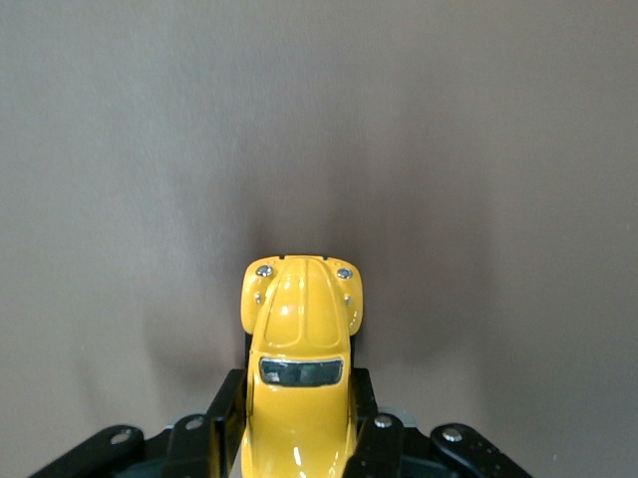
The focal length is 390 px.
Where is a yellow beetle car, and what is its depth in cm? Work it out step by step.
Location: (301, 367)
Edge pixels: (248, 366), (350, 366)
Span in pixels = 350 − 248 = 102 px
Physical span ≈ 3.6 cm
Distance = focal length × physical span / span in pixels = 390 × 3.6 / 102 = 13.8 cm
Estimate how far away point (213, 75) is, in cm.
15.1
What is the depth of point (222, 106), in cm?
15.3
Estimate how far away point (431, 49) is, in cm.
15.9
